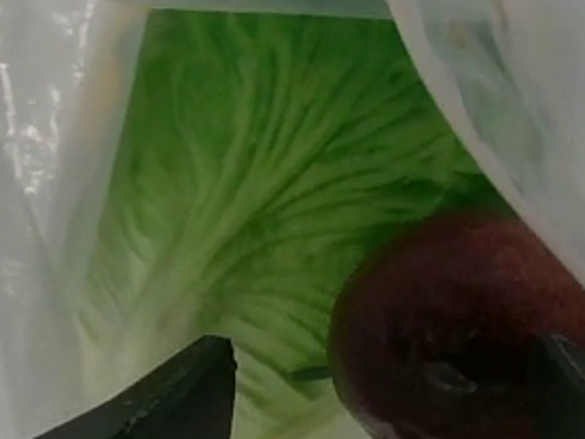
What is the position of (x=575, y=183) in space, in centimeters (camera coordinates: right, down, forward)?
(9.8, -1.3, 27.9)

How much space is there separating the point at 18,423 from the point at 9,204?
0.302ft

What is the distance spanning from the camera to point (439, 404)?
0.16m

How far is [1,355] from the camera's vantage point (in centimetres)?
36.8

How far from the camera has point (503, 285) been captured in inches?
6.38

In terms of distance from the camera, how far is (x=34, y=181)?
1.196 feet

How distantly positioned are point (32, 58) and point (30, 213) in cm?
6.7

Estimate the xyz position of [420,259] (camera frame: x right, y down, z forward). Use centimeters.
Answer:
(2.7, 0.8, 16.9)

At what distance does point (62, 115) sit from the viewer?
1.187 ft

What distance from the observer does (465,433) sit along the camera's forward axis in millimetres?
163

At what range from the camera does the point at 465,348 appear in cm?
16.3

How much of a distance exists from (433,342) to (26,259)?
0.24m

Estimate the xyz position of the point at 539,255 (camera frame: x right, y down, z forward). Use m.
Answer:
(0.051, 0.007, 0.165)

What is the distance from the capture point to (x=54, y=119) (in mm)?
364

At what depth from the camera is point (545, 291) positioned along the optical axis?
0.531 ft

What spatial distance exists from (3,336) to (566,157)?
9.61 inches
